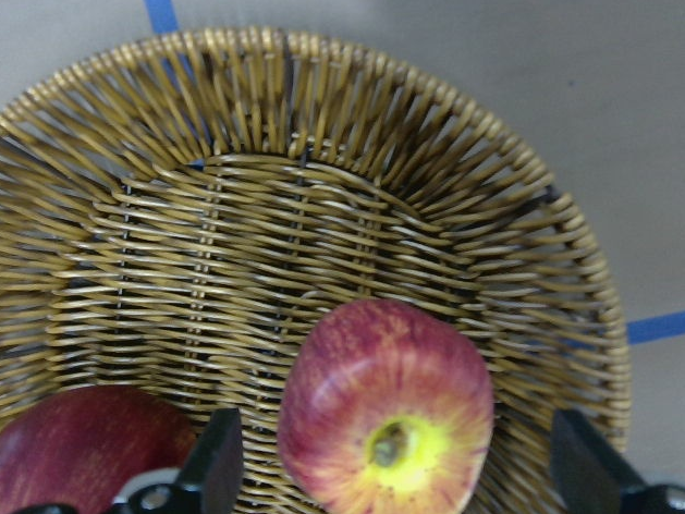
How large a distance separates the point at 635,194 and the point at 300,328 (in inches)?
5.80

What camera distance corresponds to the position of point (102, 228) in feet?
0.69

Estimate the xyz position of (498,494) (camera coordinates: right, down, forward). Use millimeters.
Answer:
(67, 103, 218)

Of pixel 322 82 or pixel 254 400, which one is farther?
pixel 254 400

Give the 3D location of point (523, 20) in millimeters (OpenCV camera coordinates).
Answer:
(68, -89, 189)

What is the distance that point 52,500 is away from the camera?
156 mm

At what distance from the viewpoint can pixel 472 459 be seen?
0.16 meters

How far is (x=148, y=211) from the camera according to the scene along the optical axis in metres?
0.21

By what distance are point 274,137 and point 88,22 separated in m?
0.09

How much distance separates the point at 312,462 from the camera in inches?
6.18

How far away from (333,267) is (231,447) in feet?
0.32

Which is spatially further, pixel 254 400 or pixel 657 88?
pixel 254 400

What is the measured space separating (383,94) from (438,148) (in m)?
0.03

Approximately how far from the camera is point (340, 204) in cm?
20.3

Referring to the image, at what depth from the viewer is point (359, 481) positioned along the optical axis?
154mm

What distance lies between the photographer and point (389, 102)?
0.17 m

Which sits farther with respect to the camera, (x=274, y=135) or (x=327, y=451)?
(x=274, y=135)

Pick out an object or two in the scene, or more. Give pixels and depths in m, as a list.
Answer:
- basket [318,125]: 0.183 m
- apple [384,414]: 0.152 m
